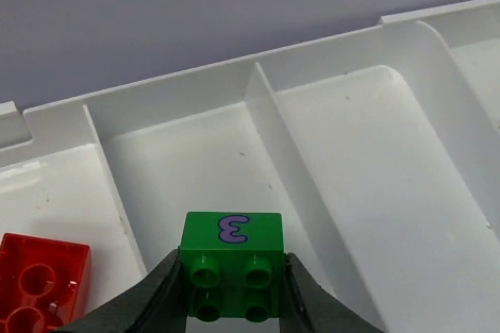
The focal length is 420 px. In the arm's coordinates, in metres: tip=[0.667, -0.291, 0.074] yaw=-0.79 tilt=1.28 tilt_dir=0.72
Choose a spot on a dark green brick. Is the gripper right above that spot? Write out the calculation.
Dark green brick: pixel (232, 265)
Where the gripper would land: (235, 259)
Gap right in the image ≈ -0.004 m
Gap up in the image ≈ -0.007 m
Image right, in the arm's axes = (cos(yaw), sin(yaw)) = (cos(-0.79), sin(-0.79)) = (0.704, -0.710)
Image up, in the arm's axes = (-sin(yaw), cos(yaw)) = (0.710, 0.704)
Move = gap right × image right + gap up × image up = -0.004 × (0.704, -0.710) + (-0.007) × (0.710, 0.704) = (-0.008, -0.002) m
Target = tip + move = (0.667, -0.291) + (-0.008, -0.002) = (0.659, -0.293) m
Length of the move = √((-0.008)² + (-0.002)²) = 0.008 m
Lined up (within 0.02 m)? 0.008 < 0.02, so yes
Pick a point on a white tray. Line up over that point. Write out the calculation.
White tray: pixel (264, 80)
Where the gripper would land: (235, 259)
Gap right in the image ≈ 0.012 m
Gap up in the image ≈ 0.091 m
Image right, in the arm's axes = (cos(yaw), sin(yaw)) = (cos(-0.79), sin(-0.79)) = (0.704, -0.710)
Image up, in the arm's axes = (-sin(yaw), cos(yaw)) = (0.710, 0.704)
Move = gap right × image right + gap up × image up = 0.012 × (0.704, -0.710) + 0.091 × (0.710, 0.704) = (0.073, 0.056) m
Target = tip + move = (0.667, -0.291) + (0.073, 0.056) = (0.740, -0.235) m
Length of the move = √(0.073² + 0.056²) = 0.092 m
Lined up already (within 0.02 m)? 0.092 ≥ 0.02, so no
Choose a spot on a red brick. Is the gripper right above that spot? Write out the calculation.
Red brick: pixel (32, 287)
Where the gripper would land: (235, 259)
Gap right in the image ≈ -0.075 m
Gap up in the image ≈ -0.009 m
Image right, in the arm's axes = (cos(yaw), sin(yaw)) = (cos(-0.79), sin(-0.79)) = (0.704, -0.710)
Image up, in the arm's axes = (-sin(yaw), cos(yaw)) = (0.710, 0.704)
Move = gap right × image right + gap up × image up = -0.075 × (0.704, -0.710) + (-0.009) × (0.710, 0.704) = (-0.059, 0.047) m
Target = tip + move = (0.667, -0.291) + (-0.059, 0.047) = (0.608, -0.244) m
Length of the move = √((-0.059)² + 0.047²) = 0.075 m
Lined up (within 0.02 m)? 0.075 ≥ 0.02, so no
